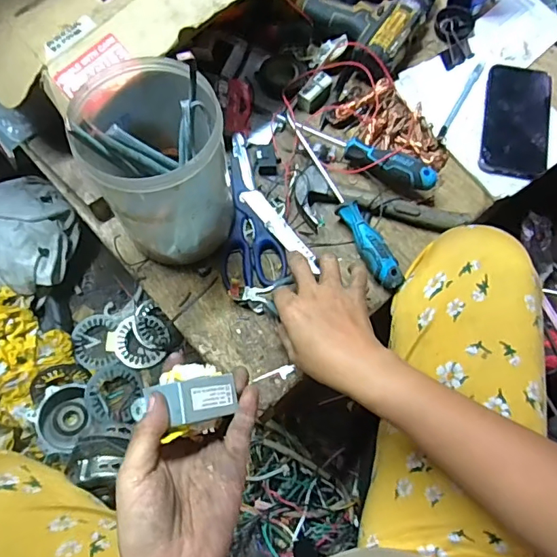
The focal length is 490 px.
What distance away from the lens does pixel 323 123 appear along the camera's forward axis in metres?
0.639

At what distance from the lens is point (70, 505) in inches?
18.21

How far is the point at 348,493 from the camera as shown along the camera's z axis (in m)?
0.770

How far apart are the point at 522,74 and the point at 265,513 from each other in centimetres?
70.5

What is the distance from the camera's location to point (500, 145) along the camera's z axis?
1.990ft

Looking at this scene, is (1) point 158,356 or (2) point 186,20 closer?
(2) point 186,20

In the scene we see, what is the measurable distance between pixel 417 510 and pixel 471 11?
66.0 cm

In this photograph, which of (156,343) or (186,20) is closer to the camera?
(186,20)

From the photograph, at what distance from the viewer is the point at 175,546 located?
0.288 meters

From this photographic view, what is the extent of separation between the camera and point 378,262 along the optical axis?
1.773ft

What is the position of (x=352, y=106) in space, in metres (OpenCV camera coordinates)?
(0.093, -0.218, 0.620)

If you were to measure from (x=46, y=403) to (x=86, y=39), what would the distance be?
54.2 centimetres

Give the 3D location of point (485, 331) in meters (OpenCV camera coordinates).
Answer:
(0.196, 0.050, 0.463)

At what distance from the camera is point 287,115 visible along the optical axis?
61.2cm

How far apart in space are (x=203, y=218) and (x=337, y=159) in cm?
21.2

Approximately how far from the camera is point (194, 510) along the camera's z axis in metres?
0.310

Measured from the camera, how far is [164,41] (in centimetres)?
49.0

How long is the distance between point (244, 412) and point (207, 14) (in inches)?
15.52

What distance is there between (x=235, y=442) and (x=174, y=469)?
43mm

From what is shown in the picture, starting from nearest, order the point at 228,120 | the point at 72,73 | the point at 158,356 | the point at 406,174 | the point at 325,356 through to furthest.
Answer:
the point at 325,356 < the point at 72,73 < the point at 406,174 < the point at 228,120 < the point at 158,356

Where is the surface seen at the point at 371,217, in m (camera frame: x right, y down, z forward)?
(0.111, -0.073, 0.588)

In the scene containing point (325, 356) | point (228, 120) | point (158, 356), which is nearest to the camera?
point (325, 356)

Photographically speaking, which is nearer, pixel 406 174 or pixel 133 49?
pixel 133 49
